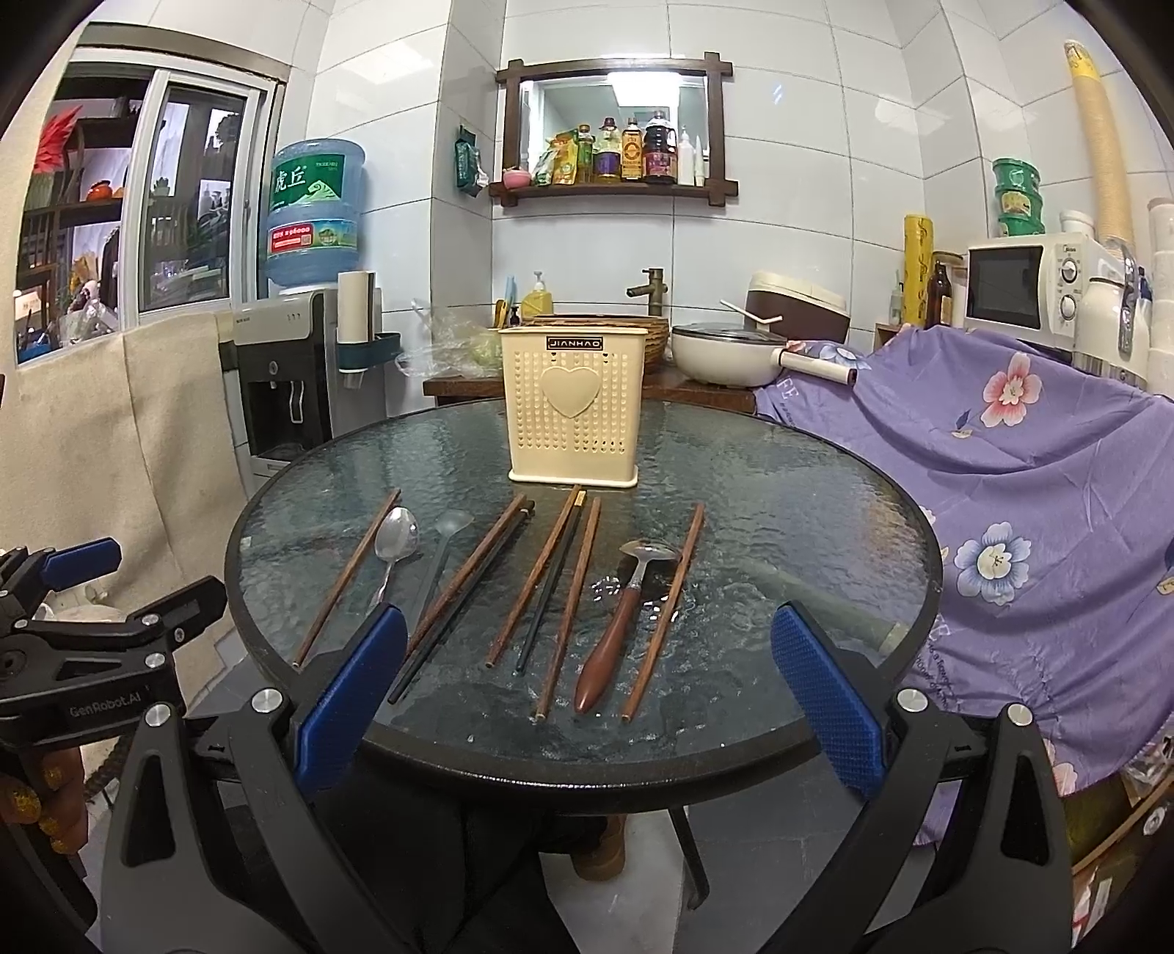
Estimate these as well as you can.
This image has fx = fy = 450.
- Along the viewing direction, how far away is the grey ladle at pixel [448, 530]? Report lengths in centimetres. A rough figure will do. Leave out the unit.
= 37
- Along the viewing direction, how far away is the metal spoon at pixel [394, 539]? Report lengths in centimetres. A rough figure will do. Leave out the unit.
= 33
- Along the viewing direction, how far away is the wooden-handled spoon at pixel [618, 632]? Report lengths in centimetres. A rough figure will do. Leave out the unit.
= 24
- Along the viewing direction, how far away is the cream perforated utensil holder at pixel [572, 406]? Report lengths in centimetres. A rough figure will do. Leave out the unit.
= 43
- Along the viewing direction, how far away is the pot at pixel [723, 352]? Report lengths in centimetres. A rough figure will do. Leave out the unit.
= 93
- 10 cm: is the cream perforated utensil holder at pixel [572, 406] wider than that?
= yes
